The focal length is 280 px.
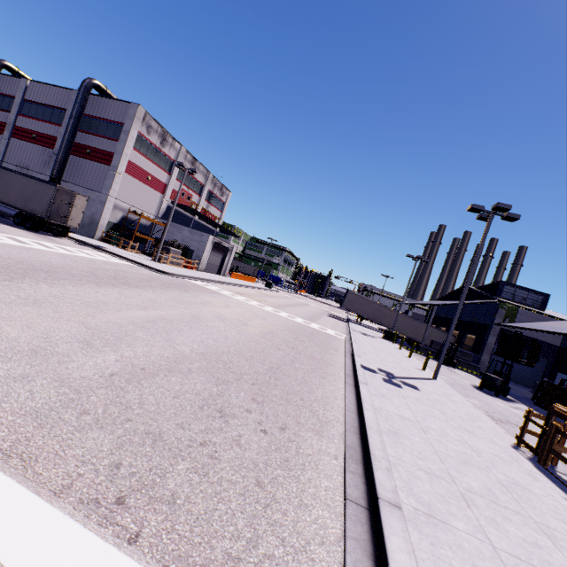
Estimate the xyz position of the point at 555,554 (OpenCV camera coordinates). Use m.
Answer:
(3.95, 3.94, 4.13)

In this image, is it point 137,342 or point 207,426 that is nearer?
point 207,426

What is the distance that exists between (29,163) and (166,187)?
47.6 feet

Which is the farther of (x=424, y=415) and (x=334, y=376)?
(x=334, y=376)

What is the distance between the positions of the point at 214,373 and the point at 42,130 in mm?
41297

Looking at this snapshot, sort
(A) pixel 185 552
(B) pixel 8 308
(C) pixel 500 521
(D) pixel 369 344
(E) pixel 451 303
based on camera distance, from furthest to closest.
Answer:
(E) pixel 451 303
(D) pixel 369 344
(B) pixel 8 308
(C) pixel 500 521
(A) pixel 185 552

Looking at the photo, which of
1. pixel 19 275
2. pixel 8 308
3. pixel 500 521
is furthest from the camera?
pixel 19 275

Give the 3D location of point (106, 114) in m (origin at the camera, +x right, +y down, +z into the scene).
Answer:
(-19.11, -18.25, 30.66)

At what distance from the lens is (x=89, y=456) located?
3.38 meters

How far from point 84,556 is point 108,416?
204 cm

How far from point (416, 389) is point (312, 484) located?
9210 mm

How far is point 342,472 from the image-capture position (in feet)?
15.7

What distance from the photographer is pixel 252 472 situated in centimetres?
405

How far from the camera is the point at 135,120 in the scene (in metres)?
29.8

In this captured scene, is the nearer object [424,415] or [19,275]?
[424,415]

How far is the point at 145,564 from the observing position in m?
2.48

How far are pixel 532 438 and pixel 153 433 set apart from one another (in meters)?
13.9

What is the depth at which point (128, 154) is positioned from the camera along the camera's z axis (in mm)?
30406

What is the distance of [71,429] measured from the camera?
3.71m

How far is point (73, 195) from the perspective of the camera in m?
22.2

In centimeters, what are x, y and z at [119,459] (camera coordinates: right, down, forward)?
(-202, 217, 349)

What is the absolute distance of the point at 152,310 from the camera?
10906mm

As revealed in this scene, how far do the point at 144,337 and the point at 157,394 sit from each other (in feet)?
9.96
